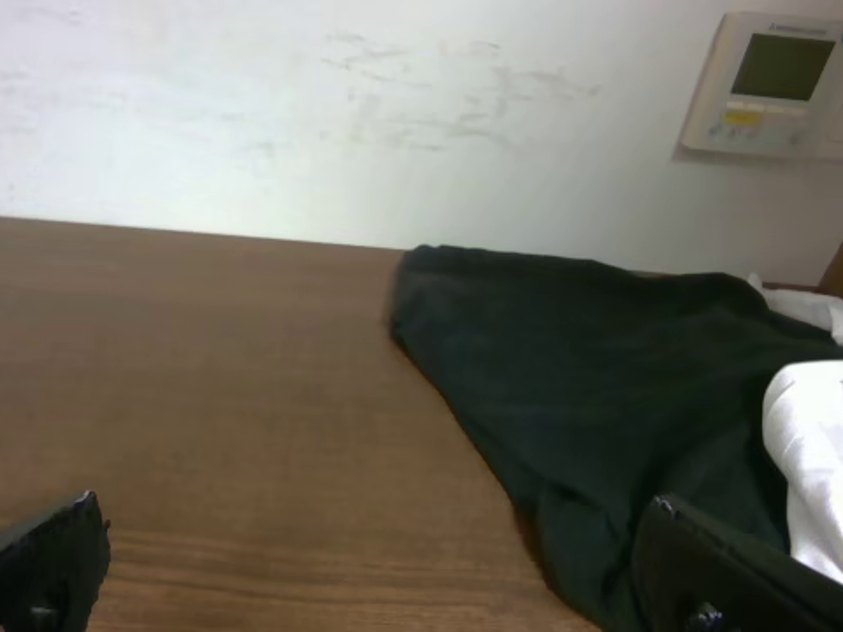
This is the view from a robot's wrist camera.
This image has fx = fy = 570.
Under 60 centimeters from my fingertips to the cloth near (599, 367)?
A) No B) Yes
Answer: B
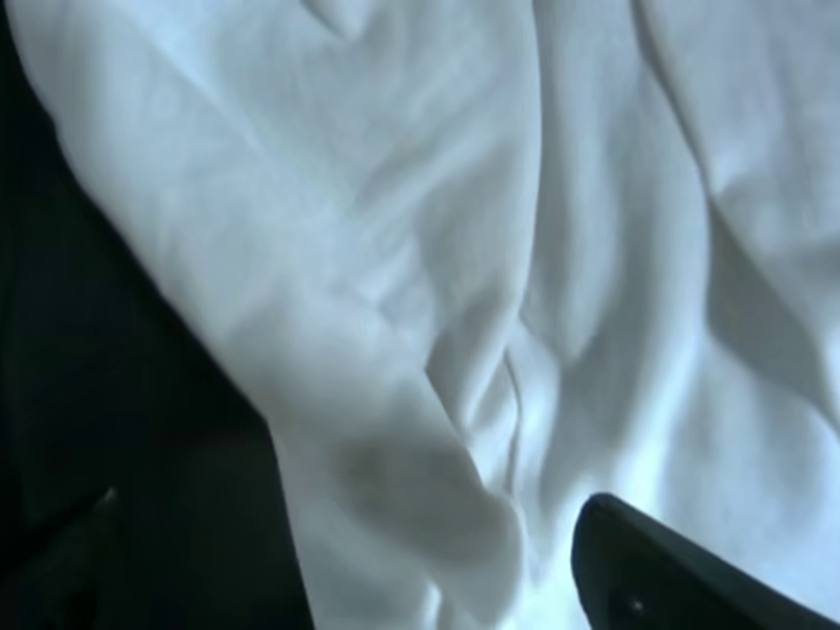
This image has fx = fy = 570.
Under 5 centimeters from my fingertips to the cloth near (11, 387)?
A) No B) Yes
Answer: A
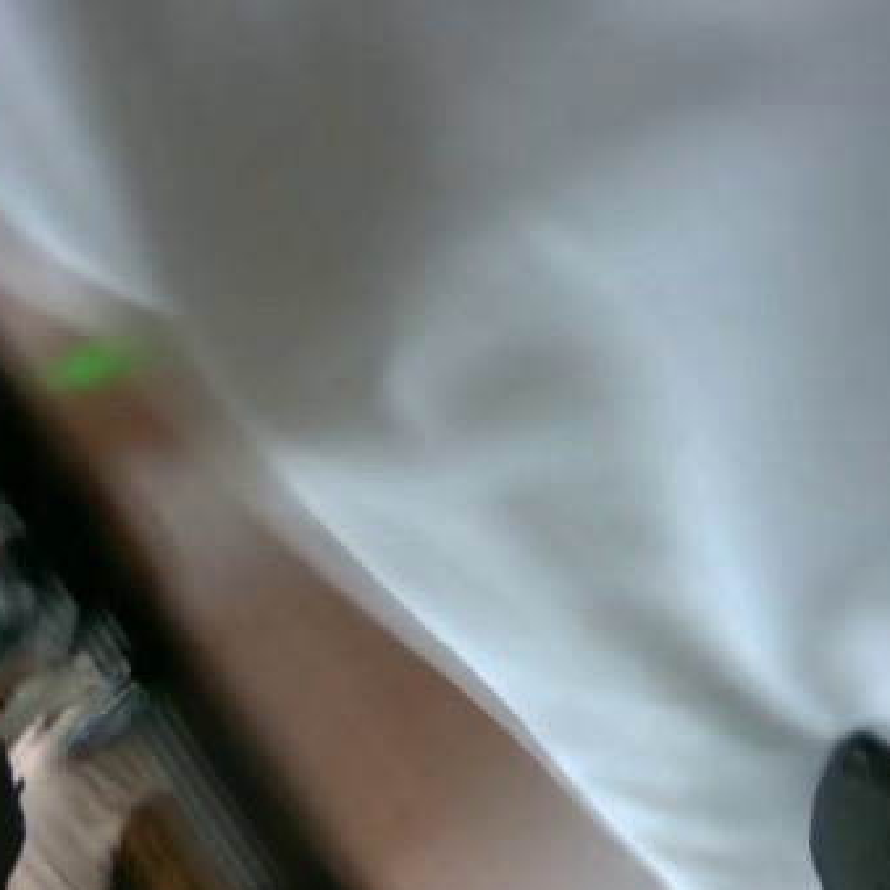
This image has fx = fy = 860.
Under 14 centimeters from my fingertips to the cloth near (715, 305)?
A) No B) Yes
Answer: B
